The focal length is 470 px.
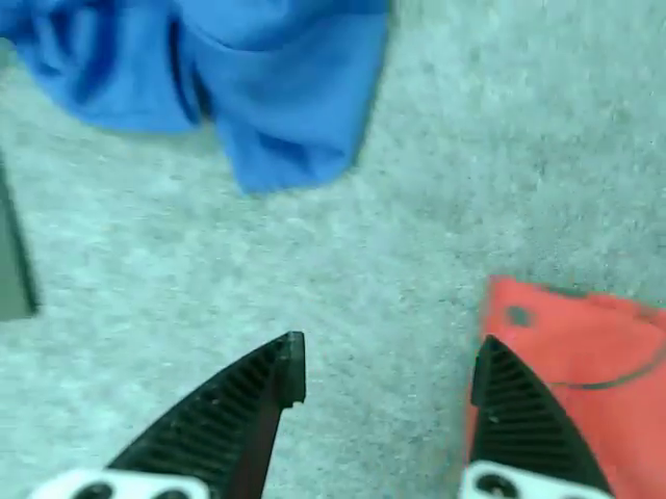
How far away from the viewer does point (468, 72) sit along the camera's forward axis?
17.9 cm

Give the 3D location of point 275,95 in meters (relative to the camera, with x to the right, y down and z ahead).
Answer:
(-0.016, -0.050, 0.158)

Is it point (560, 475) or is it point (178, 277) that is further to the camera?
point (178, 277)

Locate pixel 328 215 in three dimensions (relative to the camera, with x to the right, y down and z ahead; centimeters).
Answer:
(0.3, -1.3, 19.7)

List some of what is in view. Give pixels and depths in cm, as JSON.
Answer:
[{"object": "blue shirt", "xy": [291, 94], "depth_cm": 15.9}]

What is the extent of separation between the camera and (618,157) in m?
0.191

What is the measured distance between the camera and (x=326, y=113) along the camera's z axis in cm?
16.6

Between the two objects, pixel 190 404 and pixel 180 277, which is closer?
pixel 190 404

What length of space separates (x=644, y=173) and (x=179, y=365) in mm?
218

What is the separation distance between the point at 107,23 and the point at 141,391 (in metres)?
0.159

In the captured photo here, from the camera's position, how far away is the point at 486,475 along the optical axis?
73 millimetres

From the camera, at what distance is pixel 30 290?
0.682ft

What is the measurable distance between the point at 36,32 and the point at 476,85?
0.159 m

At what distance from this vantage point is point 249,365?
10.9cm

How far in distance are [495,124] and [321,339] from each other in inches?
4.65

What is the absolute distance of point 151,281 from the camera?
8.15 inches

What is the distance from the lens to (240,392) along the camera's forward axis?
0.101 m

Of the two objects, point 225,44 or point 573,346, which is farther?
point 573,346
